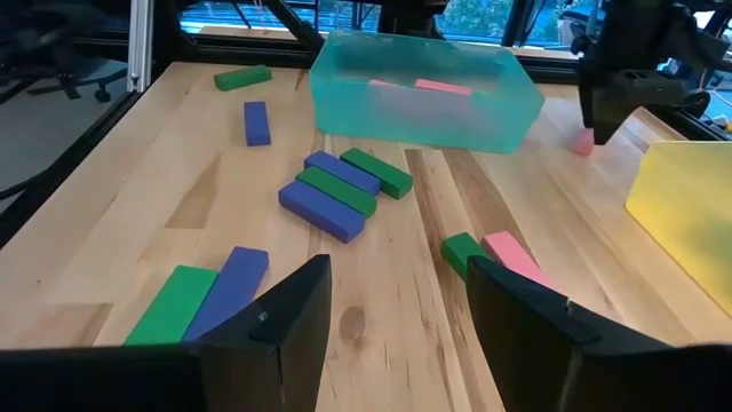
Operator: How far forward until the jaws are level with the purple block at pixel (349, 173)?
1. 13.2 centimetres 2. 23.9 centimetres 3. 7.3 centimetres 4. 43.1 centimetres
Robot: 2
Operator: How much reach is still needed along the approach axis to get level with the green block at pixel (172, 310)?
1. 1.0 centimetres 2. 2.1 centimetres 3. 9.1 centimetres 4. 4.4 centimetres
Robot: 3
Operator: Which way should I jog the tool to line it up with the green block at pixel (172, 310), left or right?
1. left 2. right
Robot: 1
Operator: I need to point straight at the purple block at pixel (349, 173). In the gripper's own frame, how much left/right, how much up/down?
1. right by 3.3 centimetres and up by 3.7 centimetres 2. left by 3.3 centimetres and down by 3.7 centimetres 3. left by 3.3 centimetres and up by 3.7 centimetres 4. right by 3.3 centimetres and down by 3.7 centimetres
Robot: 2
